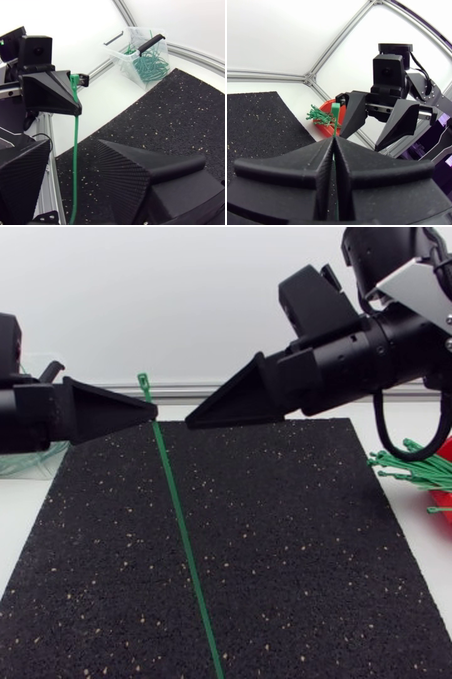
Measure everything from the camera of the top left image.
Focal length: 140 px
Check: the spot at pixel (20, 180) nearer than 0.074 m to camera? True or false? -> True
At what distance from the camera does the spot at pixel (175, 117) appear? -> Roughly 0.387 m from the viewpoint.
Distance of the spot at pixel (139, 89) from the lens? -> 0.559 m.
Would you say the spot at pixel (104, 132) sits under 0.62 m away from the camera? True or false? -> True
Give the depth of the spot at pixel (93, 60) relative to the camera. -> I'd say 0.757 m.
